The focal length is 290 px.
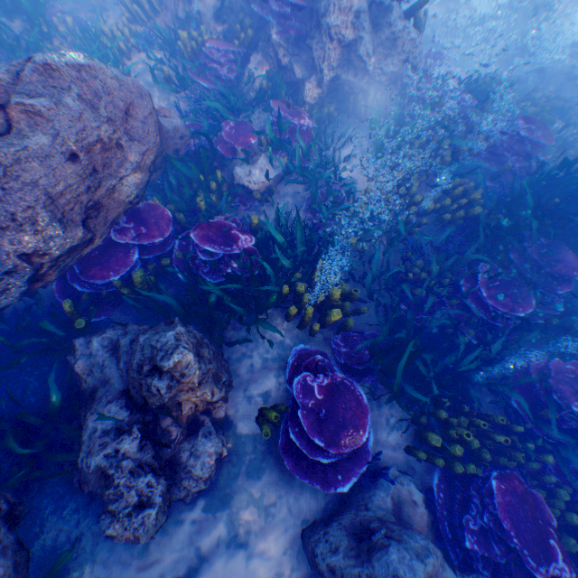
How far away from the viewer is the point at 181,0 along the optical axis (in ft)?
24.6

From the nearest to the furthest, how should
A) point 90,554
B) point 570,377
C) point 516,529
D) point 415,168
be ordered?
point 90,554 < point 516,529 < point 570,377 < point 415,168

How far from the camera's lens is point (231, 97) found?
22.8 feet

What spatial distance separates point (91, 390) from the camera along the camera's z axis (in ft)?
11.2

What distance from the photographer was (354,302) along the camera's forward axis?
5.44 meters

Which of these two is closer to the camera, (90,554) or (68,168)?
(90,554)

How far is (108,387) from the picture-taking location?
129 inches

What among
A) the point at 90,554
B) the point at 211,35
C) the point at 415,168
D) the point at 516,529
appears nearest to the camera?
the point at 90,554

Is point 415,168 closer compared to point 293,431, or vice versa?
point 293,431

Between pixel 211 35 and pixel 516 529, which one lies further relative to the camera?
pixel 211 35

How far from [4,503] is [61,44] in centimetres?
1022

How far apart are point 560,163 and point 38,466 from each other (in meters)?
9.79

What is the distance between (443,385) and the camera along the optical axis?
4.77 metres

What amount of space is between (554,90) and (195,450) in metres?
15.9

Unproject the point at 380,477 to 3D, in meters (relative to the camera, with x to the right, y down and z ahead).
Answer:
(1.31, 2.70, 4.14)

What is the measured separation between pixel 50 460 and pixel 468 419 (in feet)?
18.5

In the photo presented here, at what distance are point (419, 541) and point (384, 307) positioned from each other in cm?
318

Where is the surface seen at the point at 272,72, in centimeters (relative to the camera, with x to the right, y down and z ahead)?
(-41, -529, 707)

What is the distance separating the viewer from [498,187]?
6.26 meters

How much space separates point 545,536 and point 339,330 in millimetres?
3564

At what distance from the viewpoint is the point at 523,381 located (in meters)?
4.96

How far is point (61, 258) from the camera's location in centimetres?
378

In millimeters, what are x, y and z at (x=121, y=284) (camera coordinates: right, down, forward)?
(-2647, -78, 4566)
